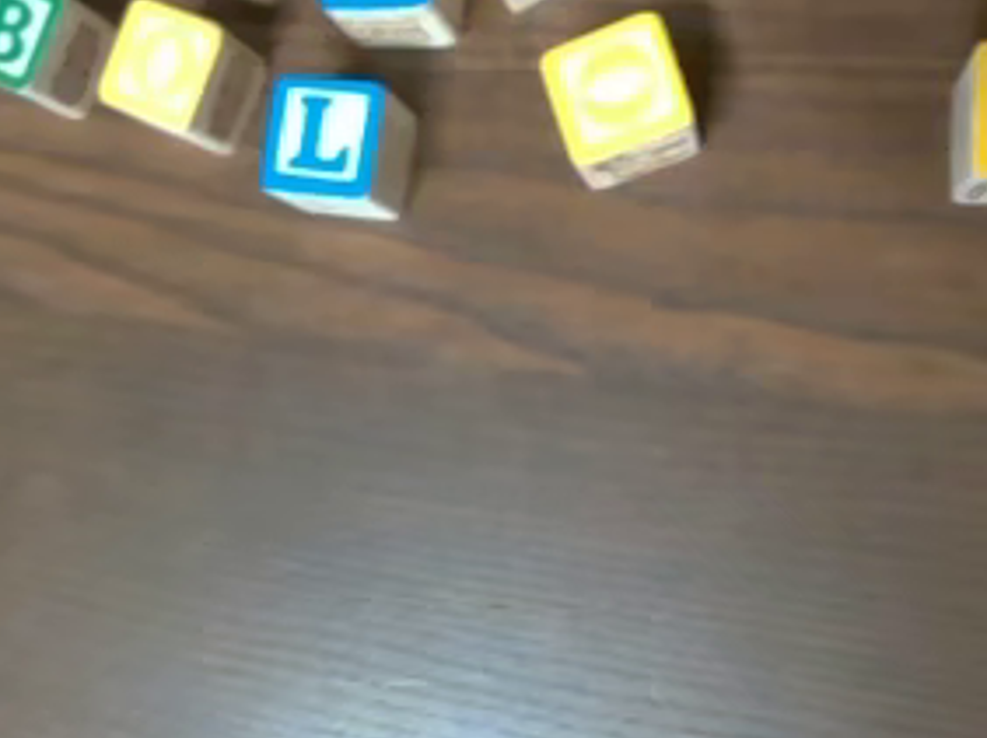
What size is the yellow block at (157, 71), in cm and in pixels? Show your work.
Actual span ≈ 2.9 cm
Opposite edges: (140, 115), (182, 11)
Span in pixels = √((182 − 140)² + (115 − 11)²) = 112 px
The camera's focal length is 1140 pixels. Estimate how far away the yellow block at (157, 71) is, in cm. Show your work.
Distance = focal length × actual span / span in pixels = 1140 × 2.9 / 112 = 29.5 cm
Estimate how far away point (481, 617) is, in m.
0.31
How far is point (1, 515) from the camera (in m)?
0.35
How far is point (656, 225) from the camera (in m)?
0.29
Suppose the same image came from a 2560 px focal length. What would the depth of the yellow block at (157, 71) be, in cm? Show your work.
Distance = focal length × actual span / span in pixels = 2560 × 2.9 / 112 = 66.3 cm
